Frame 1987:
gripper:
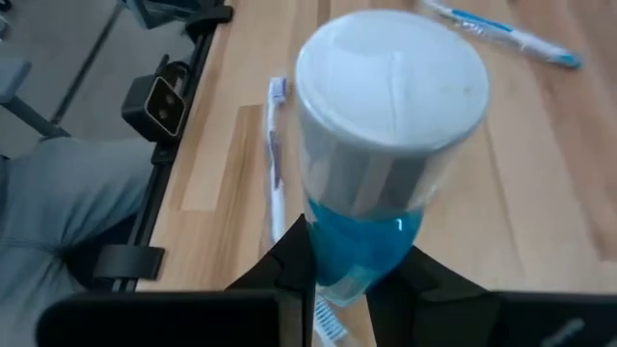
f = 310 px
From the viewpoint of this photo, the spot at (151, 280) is 240mm away.
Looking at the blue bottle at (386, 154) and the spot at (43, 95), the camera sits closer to the blue bottle at (386, 154).
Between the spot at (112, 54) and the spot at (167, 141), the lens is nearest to the spot at (167, 141).
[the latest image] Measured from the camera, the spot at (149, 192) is 284mm away.
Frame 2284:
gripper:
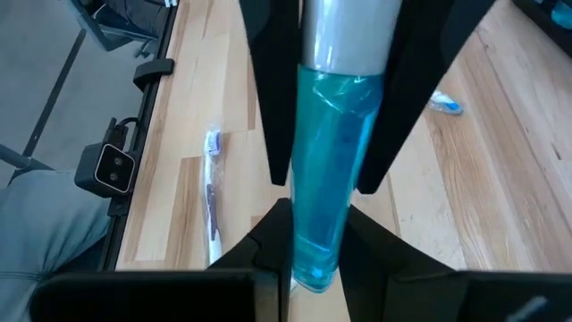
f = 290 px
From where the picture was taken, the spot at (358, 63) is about 60mm away.
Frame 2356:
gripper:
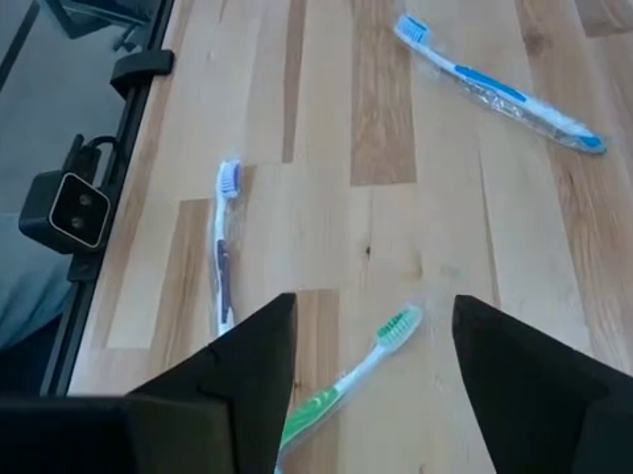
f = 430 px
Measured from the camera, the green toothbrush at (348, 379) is 240mm away.
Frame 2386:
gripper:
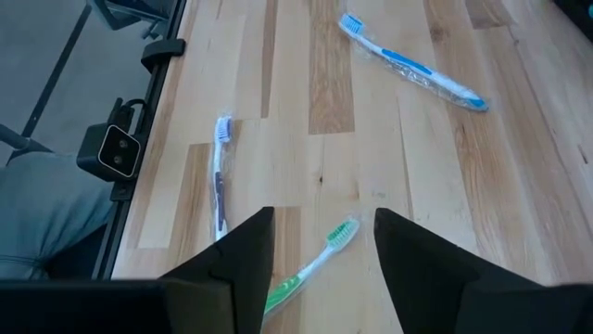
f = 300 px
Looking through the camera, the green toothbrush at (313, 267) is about 243mm away.
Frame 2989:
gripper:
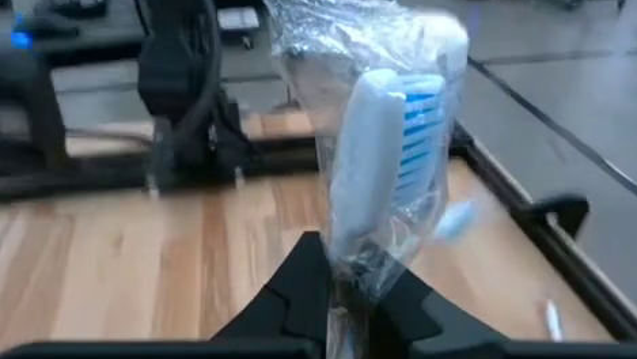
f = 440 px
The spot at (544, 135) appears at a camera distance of 2478mm.
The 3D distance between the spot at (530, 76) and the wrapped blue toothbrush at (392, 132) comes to 3471mm.
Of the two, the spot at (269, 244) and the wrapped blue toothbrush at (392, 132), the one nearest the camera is the wrapped blue toothbrush at (392, 132).
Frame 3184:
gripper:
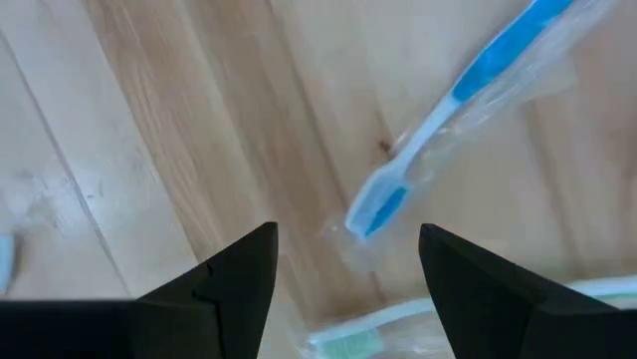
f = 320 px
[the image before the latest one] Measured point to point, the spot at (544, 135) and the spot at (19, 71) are 2692mm apart.
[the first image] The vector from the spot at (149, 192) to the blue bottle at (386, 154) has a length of 286mm.
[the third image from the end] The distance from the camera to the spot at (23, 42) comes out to 1939mm.
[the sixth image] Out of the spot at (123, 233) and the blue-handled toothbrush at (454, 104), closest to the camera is the blue-handled toothbrush at (454, 104).
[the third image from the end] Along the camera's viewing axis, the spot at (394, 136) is 282mm out.
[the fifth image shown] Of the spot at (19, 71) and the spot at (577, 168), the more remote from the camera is the spot at (577, 168).
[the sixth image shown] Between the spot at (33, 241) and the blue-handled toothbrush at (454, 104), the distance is 215mm.
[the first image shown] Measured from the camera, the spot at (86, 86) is 1721mm away.
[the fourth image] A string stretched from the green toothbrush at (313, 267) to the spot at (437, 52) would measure 253mm.
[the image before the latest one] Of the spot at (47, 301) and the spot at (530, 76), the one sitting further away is the spot at (530, 76).
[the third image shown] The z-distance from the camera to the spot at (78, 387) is 283mm.
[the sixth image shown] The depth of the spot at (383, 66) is 127mm.
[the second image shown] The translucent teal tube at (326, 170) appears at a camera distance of 72mm.
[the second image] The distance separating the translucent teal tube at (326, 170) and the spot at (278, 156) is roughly 12mm.
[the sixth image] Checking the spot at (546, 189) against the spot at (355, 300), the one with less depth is the spot at (546, 189).
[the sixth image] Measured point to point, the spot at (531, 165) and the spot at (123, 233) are 185mm apart.
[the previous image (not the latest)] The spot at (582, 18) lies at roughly 4298mm from the camera.
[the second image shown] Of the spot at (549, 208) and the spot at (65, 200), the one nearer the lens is the spot at (549, 208).
